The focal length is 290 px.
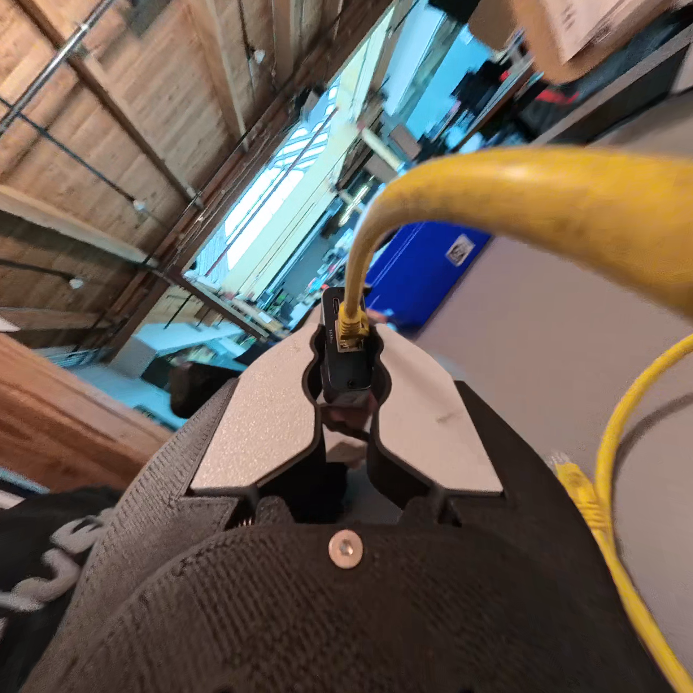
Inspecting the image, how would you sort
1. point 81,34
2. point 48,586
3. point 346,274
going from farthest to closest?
point 81,34, point 48,586, point 346,274

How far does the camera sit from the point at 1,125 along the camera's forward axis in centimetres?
174.6

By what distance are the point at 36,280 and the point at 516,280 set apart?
4678mm

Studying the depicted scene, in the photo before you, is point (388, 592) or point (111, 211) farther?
point (111, 211)

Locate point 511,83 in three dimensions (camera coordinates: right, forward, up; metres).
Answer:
(0.914, 1.609, 1.457)

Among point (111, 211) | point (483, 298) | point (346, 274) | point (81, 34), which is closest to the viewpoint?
point (346, 274)

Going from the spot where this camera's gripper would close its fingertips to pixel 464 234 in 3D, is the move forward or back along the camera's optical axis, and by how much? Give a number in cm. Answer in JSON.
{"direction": "forward", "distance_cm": 31.1}

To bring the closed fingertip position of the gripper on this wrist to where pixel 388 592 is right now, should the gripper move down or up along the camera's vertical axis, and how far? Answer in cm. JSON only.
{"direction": "down", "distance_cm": 4.6}

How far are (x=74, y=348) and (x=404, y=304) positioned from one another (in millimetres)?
5558

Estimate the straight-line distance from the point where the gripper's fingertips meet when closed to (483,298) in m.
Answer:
0.284

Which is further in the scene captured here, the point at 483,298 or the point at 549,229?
the point at 483,298

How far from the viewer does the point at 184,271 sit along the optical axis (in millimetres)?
4867

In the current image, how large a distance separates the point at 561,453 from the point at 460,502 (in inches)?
5.94

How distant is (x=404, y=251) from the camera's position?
17.13 inches

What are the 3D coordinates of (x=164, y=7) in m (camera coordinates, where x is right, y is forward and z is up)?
(-1.611, 2.573, 3.000)

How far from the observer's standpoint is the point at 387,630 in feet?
0.136

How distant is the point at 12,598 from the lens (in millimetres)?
207

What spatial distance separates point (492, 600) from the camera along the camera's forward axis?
4.4cm

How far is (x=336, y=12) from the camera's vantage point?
4.510 metres

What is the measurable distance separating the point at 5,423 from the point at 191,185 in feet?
16.358

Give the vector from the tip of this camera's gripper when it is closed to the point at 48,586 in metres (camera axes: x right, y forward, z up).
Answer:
(-0.228, 0.078, -0.192)

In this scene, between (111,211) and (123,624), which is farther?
(111,211)

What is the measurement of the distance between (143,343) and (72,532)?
18.463 ft

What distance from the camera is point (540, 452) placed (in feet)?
0.595

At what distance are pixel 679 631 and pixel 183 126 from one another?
5041 mm

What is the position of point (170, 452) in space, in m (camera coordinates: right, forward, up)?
(-0.043, 0.071, -0.026)

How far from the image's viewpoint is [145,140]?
9.727ft
